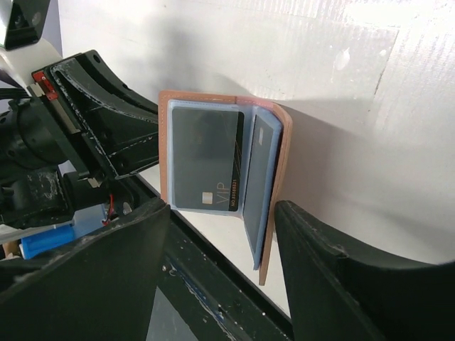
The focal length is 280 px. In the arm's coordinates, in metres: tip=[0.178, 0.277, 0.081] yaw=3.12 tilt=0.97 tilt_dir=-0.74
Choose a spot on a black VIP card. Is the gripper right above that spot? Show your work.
Black VIP card: at (207, 136)
Where the gripper would land: (254, 191)
Error right in the image ≈ -0.028 m
Error up in the image ≈ 0.030 m
Image right, in the arm's axes = (cos(yaw), sin(yaw)) = (cos(3.12), sin(3.12)) = (-1.000, 0.022)
Image up, in the arm's axes = (-sin(yaw), cos(yaw)) = (-0.022, -1.000)
Move = error right × image right + error up × image up = -0.028 × (-1.000, 0.022) + 0.030 × (-0.022, -1.000) = (0.027, -0.031) m
Target = tip + move = (0.178, 0.277) + (0.027, -0.031) = (0.205, 0.246) m
Length of the move = √(0.027² + (-0.031)²) = 0.041 m
Lined up (within 0.02 m)? 0.041 ≥ 0.02, so no
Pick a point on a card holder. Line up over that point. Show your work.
Card holder: at (225, 145)
Where the gripper would land: (254, 191)
Error right in the image ≈ -0.021 m
Error up in the image ≈ 0.026 m
Image right, in the arm's axes = (cos(yaw), sin(yaw)) = (cos(3.12), sin(3.12)) = (-1.000, 0.022)
Image up, in the arm's axes = (-sin(yaw), cos(yaw)) = (-0.022, -1.000)
Move = error right × image right + error up × image up = -0.021 × (-1.000, 0.022) + 0.026 × (-0.022, -1.000) = (0.020, -0.026) m
Target = tip + move = (0.178, 0.277) + (0.020, -0.026) = (0.198, 0.251) m
Length of the move = √(0.020² + (-0.026)²) = 0.033 m
Lined up before moving (within 0.02 m)? 0.033 ≥ 0.02, so no
